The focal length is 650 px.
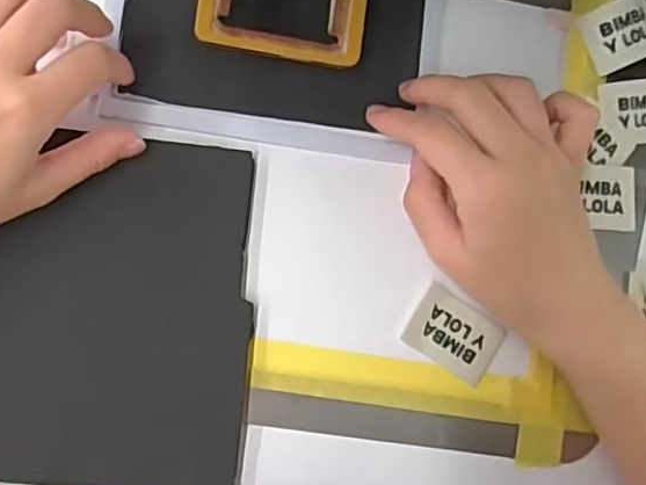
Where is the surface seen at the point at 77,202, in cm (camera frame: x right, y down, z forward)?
(-11.7, -1.9, 30.0)

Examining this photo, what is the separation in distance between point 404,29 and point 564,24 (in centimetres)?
9.0

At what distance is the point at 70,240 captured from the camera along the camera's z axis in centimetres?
30.0

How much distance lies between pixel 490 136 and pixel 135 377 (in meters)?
0.199

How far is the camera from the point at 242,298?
0.320 m

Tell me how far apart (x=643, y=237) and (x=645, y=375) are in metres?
0.093

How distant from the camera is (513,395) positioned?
0.351 meters

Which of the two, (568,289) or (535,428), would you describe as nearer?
(568,289)

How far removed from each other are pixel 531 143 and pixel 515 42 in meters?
0.096

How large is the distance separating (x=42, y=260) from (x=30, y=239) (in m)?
0.011

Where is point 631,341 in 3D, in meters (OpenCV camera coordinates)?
(0.139, 0.046, 0.315)

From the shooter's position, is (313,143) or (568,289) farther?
(313,143)

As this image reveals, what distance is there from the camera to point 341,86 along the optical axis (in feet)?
1.115

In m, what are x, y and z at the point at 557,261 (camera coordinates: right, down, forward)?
(0.103, 0.009, 0.307)

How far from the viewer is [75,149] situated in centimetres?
28.8

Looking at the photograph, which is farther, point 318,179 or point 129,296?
point 318,179

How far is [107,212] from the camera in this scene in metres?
0.305

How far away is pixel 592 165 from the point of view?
0.367m

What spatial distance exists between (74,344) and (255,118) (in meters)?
0.145

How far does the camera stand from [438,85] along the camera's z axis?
318 mm

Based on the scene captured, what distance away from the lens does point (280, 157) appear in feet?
1.098
